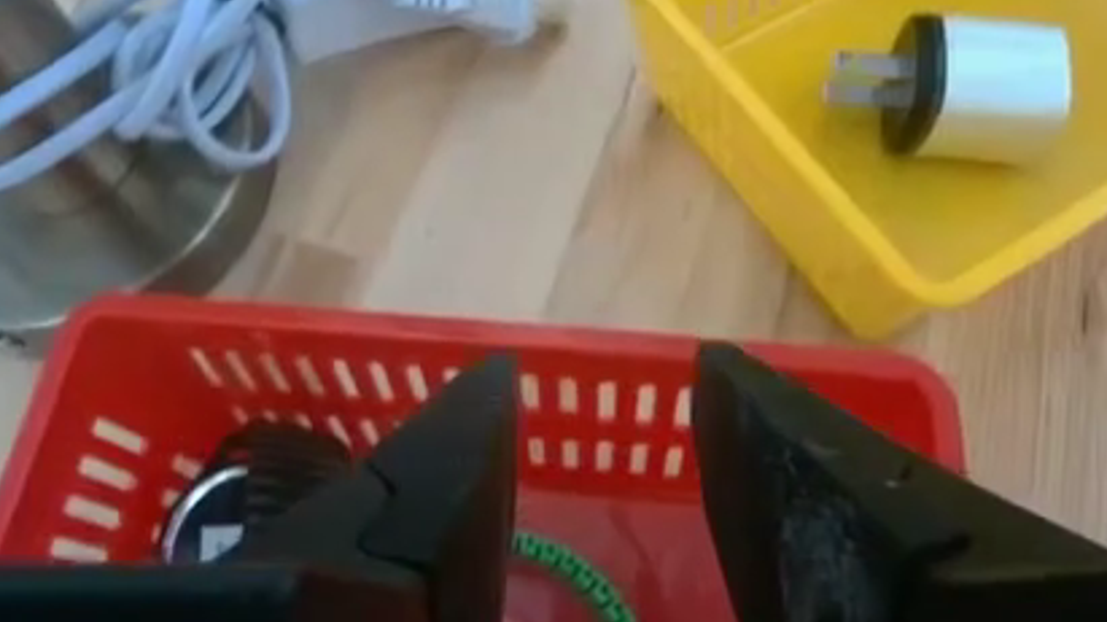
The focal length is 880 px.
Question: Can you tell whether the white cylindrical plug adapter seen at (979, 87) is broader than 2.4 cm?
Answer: yep

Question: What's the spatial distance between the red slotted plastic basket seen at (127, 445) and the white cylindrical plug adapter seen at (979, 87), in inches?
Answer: That's roughly 7.7 in.

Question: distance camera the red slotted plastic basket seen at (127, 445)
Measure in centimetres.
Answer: Close to 16.3 cm.

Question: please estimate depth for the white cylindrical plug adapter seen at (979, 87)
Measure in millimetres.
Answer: 198 mm from the camera.

